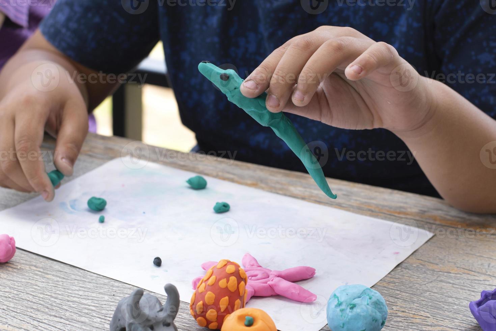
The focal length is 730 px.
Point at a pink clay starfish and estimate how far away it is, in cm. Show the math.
Pixel: (272, 281)
Edges: (201, 267), (316, 296)
Span in pixels = √((316 - 201)² + (296 - 267)²) = 119 px
True span ≈ 8.2 cm
Depth = focal length · true span / span in pixels = 730 · 8.2 / 119 = 50.3 cm
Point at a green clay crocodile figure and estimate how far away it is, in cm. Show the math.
Pixel: (266, 119)
Edges: (202, 61), (336, 196)
Span in pixels = √((336 - 202)² + (196 - 61)²) = 190 px
True span ≈ 14.2 cm
Depth = focal length · true span / span in pixels = 730 · 14.2 / 190 = 54.6 cm
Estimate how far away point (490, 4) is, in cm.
66.5
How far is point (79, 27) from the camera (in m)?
0.802
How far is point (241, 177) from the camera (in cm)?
69.1
